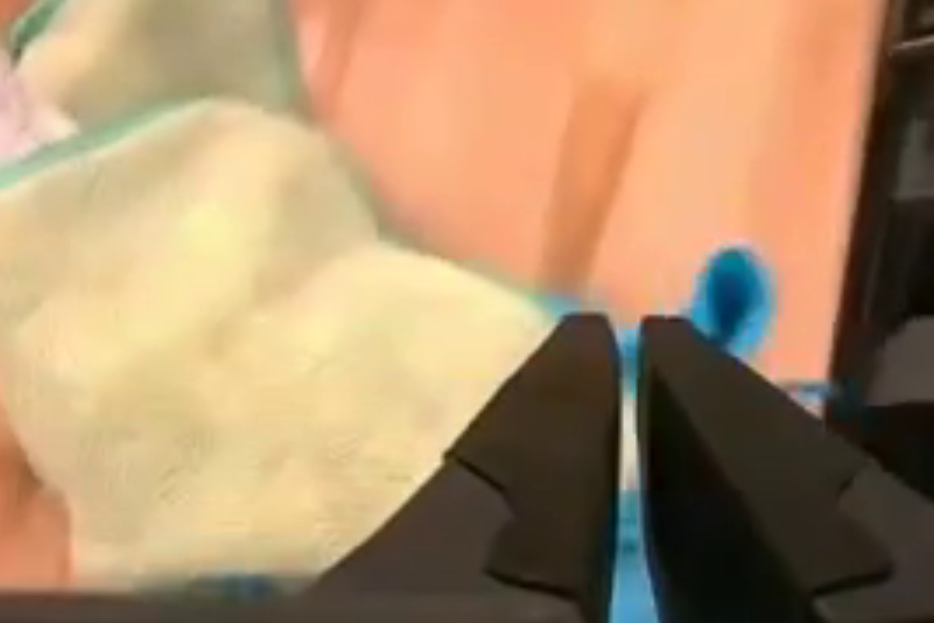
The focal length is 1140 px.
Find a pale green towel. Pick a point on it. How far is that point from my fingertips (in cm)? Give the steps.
Where the fingertips would meet: pixel (636, 375), depth ~ 11.0 cm
Pale green towel: pixel (194, 327), depth ~ 30.4 cm
Ahead = object depth - fingertip depth = 30.4 - 11.0 = 19.4 cm
Right of the fingertips ~ -10.1 cm
Down from the fingertips ~ 2.1 cm
Straight-line distance = sqrt(ahead**2 + right**2 + down**2) = sqrt(19.4**2 + (-10.1)**2 + 2.1**2) = 22.0 cm
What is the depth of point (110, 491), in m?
0.29
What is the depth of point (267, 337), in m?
0.31
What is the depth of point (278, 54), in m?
0.39
